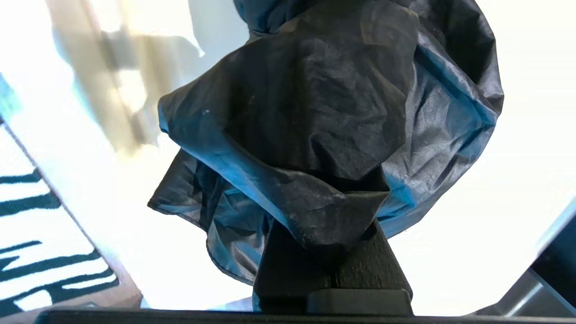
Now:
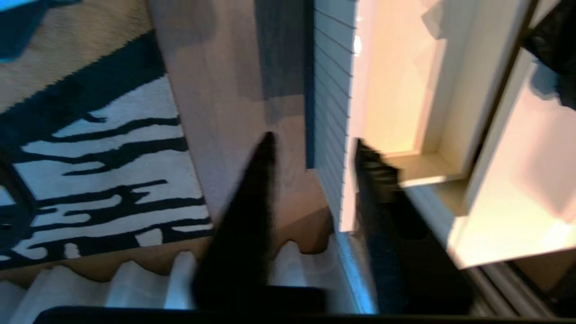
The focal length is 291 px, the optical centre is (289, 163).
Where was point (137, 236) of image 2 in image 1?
[16, 302]
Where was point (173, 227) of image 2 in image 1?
[63, 286]
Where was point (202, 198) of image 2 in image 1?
[95, 251]
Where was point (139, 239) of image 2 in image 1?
[20, 304]
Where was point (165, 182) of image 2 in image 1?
[39, 242]
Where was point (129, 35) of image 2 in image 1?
out of view
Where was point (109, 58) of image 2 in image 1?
out of view
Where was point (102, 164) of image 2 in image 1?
out of view
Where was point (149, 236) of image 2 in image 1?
[33, 300]
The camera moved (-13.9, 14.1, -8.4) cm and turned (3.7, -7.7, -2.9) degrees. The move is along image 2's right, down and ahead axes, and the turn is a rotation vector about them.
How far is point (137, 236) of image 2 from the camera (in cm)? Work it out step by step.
Same point in image 1: (16, 302)
Lens distortion: small
Without the rotation = (16, 302) rotated by (-3.7, 7.7, 2.9) degrees = (69, 297)
Disparity in x = 69 - 137 = -68 px
Pixels from centre = 69 - 289 = -220 px
Depth = (focal length · move right - pixels from centre · move ahead) / disparity = (291 · (-13.9) - (-220) · (-8.4)) / (-68) = (-4044.9 - 1848) / (-68) = -5892.9 / (-68) = 86.7 cm
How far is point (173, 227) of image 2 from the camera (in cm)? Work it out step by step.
Same point in image 1: (63, 286)
Lens distortion: small
Without the rotation = (63, 286) rotated by (-3.7, 7.7, 2.9) degrees = (109, 286)
Disparity in x = 109 - 173 = -64 px
Pixels from centre = 109 - 289 = -180 px
Depth = (focal length · move right - pixels from centre · move ahead) / disparity = (291 · (-13.9) - (-180) · (-8.4)) / (-64) = (-4044.9 - 1512) / (-64) = -5556.9 / (-64) = 86.8 cm
